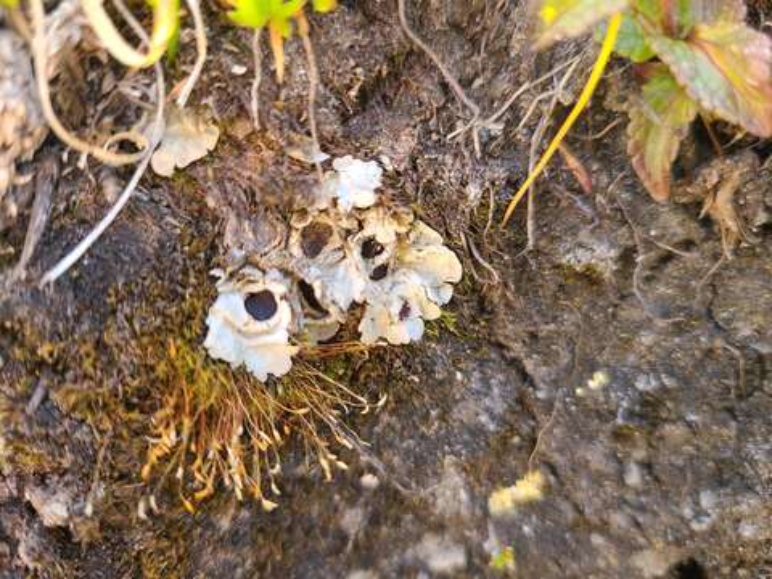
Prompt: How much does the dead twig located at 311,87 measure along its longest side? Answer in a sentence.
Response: The maximum extent of the dead twig located at 311,87 is roughly 2.4 cm.

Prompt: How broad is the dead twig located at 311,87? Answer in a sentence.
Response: Measured across, the dead twig located at 311,87 comes to 0.1 cm.

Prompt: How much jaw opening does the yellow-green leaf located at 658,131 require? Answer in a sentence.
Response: The true width of the yellow-green leaf located at 658,131 is 0.8 cm.

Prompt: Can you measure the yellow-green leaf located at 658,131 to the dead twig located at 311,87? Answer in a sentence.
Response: The Euclidean distance from the yellow-green leaf located at 658,131 to the dead twig located at 311,87 measures 5.0 cm.

